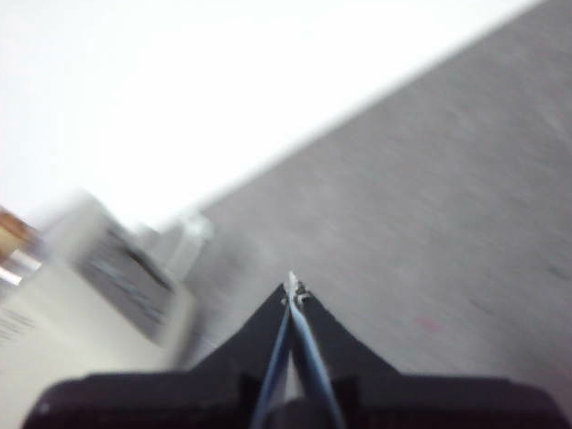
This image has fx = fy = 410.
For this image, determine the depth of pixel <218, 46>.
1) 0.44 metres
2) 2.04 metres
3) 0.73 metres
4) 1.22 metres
3
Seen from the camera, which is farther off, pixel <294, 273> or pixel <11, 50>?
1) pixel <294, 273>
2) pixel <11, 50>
2
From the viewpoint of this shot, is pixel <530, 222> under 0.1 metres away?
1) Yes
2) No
2
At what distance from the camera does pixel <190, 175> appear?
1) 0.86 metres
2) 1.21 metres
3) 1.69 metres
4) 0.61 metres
1
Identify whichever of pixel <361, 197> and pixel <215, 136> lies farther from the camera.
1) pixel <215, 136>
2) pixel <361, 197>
1
